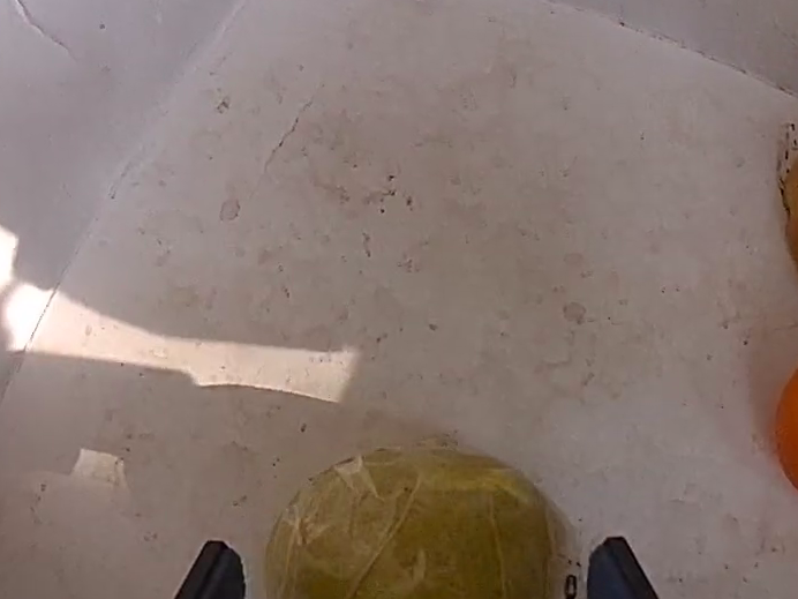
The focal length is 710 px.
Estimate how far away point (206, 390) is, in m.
0.174
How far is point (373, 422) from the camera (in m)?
0.167
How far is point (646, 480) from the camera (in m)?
0.157
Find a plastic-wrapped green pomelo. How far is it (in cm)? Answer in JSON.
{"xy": [411, 566], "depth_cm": 12.0}
